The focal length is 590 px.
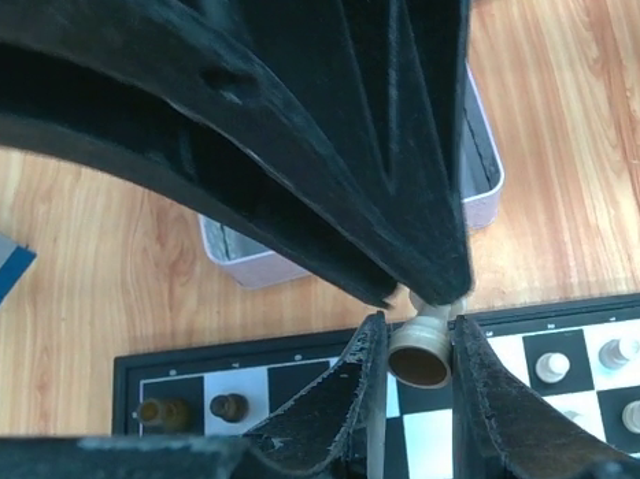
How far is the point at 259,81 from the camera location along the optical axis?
95mm

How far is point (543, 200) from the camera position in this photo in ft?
1.188

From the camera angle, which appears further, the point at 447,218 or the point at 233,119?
the point at 447,218

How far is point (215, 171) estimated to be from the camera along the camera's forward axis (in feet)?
0.425

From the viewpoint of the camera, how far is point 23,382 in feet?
1.265

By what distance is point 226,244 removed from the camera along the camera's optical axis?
38.3cm

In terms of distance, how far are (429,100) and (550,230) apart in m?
0.252

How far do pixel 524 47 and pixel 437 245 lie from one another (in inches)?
12.73

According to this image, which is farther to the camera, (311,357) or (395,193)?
(311,357)

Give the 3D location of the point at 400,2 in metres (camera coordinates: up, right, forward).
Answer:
(0.049, 0.017, 0.122)

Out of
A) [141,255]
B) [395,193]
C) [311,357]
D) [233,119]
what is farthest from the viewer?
[141,255]

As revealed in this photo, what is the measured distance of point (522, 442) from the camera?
0.071m

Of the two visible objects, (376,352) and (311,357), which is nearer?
(376,352)

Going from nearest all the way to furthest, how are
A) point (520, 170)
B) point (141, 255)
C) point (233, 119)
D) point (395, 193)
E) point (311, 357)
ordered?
point (233, 119), point (395, 193), point (311, 357), point (520, 170), point (141, 255)

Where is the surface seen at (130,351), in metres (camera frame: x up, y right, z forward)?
(-0.068, -0.111, 0.380)

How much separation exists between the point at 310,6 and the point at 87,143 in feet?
0.158

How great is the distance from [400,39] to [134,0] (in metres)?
0.062

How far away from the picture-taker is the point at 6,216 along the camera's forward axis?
1.398 ft

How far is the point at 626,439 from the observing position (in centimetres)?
28.9

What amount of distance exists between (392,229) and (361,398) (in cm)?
4.3

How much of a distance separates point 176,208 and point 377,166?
302 mm

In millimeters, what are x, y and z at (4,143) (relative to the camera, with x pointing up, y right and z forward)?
(17, -56, 119)

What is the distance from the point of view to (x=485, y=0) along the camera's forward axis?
16.51 inches
